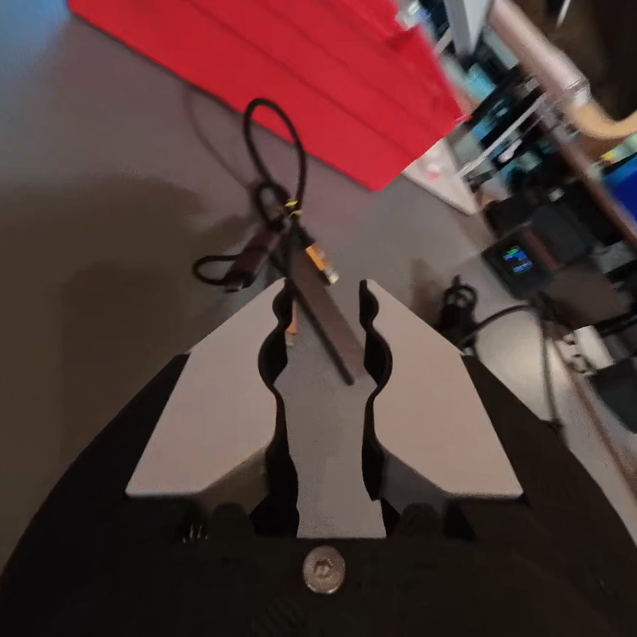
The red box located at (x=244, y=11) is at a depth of 0.23 m.
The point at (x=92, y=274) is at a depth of 0.16 m.
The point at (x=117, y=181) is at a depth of 0.20 m.
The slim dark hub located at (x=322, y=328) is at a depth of 0.22 m.
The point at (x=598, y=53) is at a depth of 0.37 m.
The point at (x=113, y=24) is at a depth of 0.24 m.
